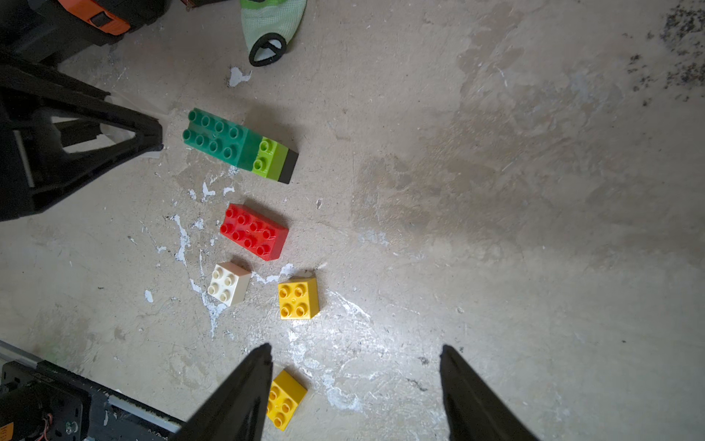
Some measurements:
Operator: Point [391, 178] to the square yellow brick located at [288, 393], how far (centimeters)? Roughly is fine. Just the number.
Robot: 21
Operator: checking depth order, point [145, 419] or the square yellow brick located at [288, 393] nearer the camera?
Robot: square yellow brick located at [288, 393]
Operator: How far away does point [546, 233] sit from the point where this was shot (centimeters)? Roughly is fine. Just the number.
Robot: 19
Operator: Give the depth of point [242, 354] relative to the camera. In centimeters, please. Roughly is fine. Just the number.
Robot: 27
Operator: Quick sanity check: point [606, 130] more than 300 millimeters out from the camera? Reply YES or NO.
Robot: NO
